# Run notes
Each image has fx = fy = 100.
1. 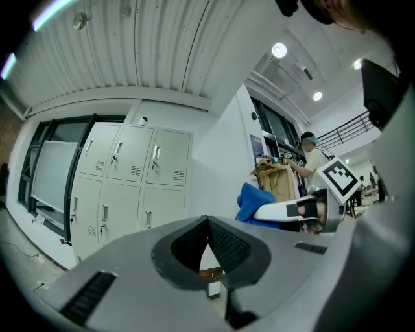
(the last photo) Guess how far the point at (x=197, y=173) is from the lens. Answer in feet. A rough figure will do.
4 feet.
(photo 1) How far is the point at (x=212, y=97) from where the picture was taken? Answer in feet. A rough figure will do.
5 feet.
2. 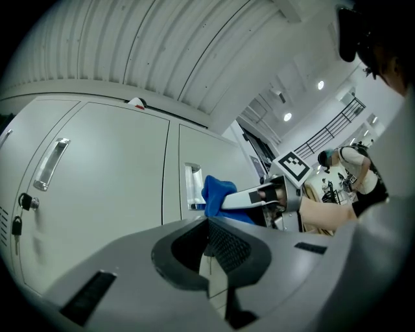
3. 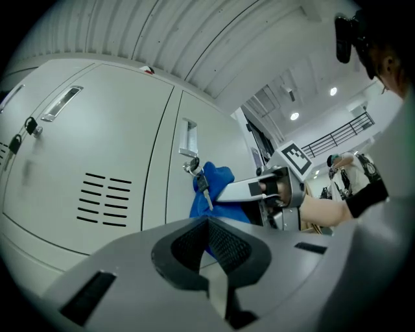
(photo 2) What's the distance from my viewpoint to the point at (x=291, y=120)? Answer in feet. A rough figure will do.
14 feet.
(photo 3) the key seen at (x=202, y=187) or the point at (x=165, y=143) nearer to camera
The key seen at (x=202, y=187).
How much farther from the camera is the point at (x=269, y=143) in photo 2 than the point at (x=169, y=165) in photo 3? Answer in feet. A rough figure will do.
16 feet.
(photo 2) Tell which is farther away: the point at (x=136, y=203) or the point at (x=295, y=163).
The point at (x=295, y=163).
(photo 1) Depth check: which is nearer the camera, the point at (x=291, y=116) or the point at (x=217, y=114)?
The point at (x=217, y=114).
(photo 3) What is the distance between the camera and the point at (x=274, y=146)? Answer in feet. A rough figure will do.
16 feet.
